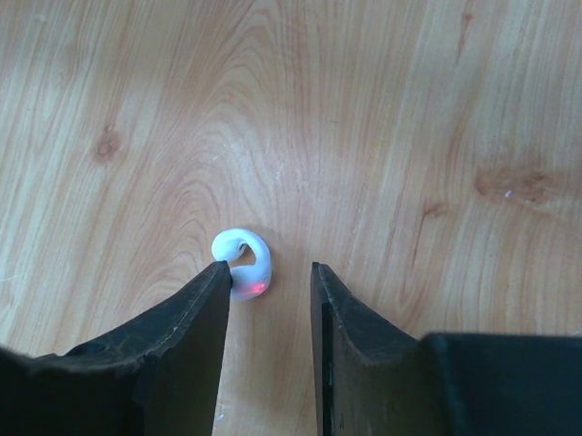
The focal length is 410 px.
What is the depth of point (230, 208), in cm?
16.9
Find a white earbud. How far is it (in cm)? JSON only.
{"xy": [250, 275], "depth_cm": 15.9}
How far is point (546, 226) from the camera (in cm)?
14.6
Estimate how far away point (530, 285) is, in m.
0.14
